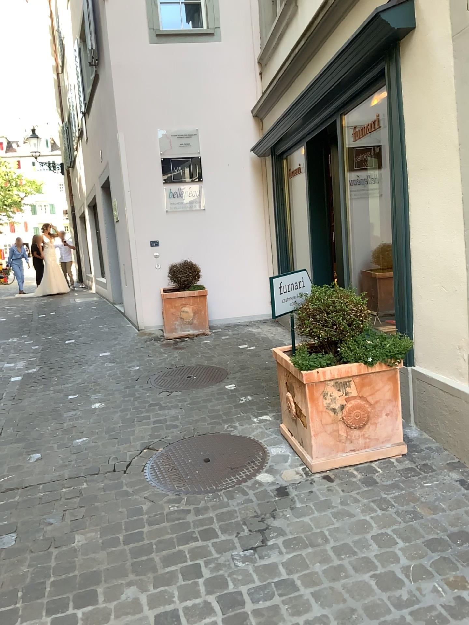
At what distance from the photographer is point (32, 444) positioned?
345cm

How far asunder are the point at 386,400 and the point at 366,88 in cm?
200

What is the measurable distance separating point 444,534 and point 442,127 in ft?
6.27

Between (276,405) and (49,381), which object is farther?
(49,381)

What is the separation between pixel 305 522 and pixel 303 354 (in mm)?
906

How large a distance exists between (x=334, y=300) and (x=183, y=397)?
5.66 feet

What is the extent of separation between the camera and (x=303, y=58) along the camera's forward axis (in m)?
4.64

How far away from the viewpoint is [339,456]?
109 inches

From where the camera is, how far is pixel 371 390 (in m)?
2.77

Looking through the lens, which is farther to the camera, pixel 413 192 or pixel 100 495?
pixel 413 192

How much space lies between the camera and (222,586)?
2.01 m

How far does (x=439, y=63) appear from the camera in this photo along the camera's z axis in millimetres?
2547

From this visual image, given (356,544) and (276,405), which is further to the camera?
(276,405)

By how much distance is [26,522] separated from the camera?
8.40 feet

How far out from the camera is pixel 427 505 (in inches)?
93.7

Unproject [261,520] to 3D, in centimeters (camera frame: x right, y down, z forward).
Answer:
(12, 96, 240)

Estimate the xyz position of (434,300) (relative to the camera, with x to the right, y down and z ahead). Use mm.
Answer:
(1121, -58, 2934)

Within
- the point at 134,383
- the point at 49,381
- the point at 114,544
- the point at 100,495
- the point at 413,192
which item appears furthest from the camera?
the point at 49,381

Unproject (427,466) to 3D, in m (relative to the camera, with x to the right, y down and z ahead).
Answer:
(1.00, 0.81, 2.72)

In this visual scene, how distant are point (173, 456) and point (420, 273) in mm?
1799

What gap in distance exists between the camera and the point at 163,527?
242 centimetres

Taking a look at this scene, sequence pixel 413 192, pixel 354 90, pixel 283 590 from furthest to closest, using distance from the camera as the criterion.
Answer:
pixel 354 90 > pixel 413 192 > pixel 283 590

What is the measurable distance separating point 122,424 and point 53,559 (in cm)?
141
